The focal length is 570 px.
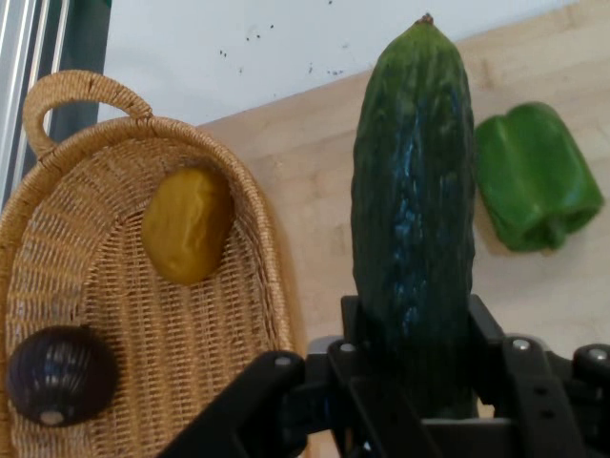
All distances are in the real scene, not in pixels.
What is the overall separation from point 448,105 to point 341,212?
30.7 cm

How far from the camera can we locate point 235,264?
0.463 meters

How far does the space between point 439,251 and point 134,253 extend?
0.399 metres

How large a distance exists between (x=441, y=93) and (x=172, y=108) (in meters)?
0.446

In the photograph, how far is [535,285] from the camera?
15.24 inches

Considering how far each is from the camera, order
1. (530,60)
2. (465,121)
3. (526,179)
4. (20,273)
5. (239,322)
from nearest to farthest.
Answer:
(465,121)
(526,179)
(530,60)
(239,322)
(20,273)

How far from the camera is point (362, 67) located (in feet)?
1.573

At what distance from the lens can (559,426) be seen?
99mm

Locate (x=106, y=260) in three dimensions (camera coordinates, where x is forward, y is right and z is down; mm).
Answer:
(510, -175, 28)

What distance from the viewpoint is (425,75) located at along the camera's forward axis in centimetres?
13.9

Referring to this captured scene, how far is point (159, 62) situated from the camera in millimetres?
564

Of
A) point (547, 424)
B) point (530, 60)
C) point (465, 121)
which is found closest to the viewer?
point (547, 424)

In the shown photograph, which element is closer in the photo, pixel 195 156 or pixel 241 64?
pixel 195 156

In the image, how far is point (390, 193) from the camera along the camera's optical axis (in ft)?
0.475

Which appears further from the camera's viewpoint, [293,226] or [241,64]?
[241,64]

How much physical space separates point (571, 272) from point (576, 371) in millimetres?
267

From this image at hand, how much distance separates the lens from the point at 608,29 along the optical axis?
1.305 ft

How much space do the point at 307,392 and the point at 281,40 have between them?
17.16 inches

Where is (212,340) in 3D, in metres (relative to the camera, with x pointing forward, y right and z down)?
(0.457, -0.074, 0.088)

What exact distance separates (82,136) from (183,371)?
0.660 feet

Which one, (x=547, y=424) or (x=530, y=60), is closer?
(x=547, y=424)

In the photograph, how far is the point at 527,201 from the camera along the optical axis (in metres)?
0.337

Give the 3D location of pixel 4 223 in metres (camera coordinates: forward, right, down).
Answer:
(0.470, -0.243, -0.004)
